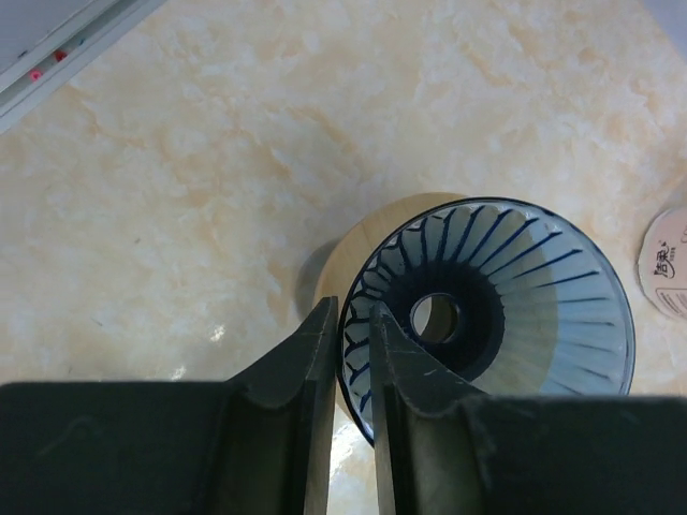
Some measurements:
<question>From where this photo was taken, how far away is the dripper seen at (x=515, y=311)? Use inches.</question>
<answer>7.1 in.</answer>
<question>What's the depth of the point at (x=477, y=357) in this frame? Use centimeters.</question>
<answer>About 19.1 cm.</answer>
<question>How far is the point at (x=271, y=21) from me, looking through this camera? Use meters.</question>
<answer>The depth is 0.316 m.</answer>
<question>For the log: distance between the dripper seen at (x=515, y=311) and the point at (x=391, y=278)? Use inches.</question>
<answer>About 2.3 in, straight-line.</answer>
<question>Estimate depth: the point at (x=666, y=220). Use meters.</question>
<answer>Approximately 0.387 m.</answer>
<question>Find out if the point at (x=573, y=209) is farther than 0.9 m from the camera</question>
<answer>Nope</answer>
